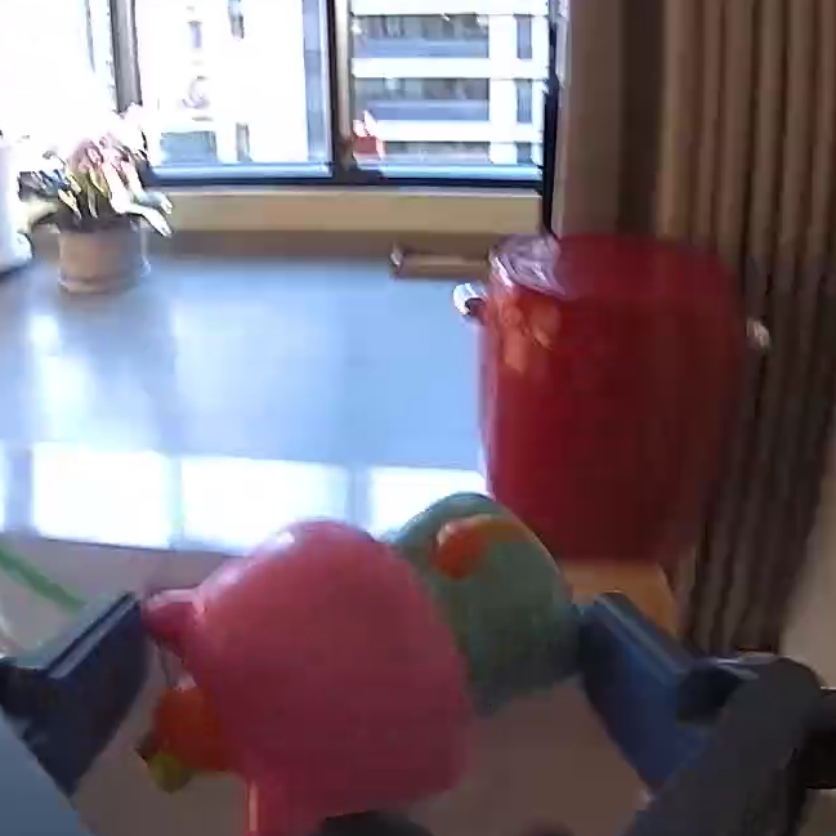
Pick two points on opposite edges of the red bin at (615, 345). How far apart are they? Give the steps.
Physical span ≈ 25.5 cm
Opposite edges: (481, 400), (737, 400)
Span in the image = 737 - 481 = 256 px
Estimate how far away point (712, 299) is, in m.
0.846
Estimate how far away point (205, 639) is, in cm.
11.9
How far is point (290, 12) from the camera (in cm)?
281.7
